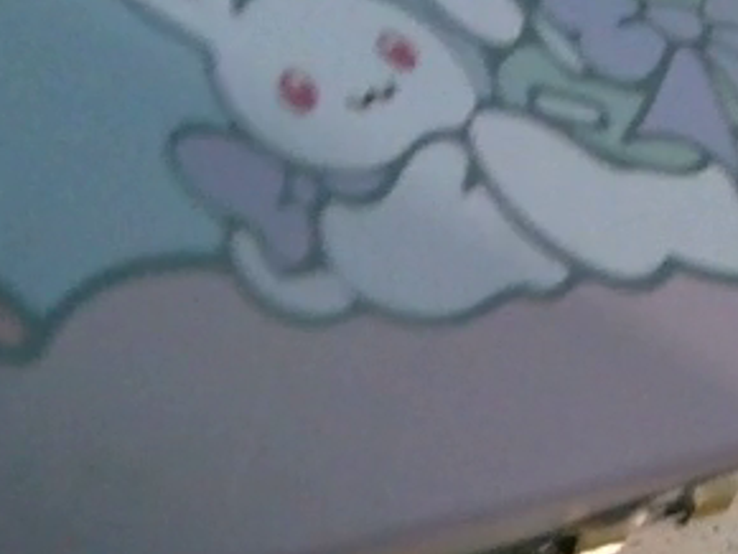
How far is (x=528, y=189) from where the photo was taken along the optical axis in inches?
2.13

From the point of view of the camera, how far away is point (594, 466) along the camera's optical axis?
4.9cm

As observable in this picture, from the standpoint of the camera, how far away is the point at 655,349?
0.053 m

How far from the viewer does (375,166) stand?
0.051m

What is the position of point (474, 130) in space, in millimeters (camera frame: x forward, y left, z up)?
(54, -6, 8)

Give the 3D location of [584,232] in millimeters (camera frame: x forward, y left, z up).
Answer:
(54, -12, 2)

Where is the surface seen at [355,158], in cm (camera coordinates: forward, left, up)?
(5.1, 0.1, 0.6)

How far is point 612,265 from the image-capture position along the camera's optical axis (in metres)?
0.054

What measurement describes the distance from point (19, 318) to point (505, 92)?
2.9 centimetres

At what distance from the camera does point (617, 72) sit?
0.196 ft

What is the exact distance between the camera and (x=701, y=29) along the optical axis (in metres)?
0.064

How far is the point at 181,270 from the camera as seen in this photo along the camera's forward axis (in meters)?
0.045

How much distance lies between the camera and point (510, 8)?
0.192 ft
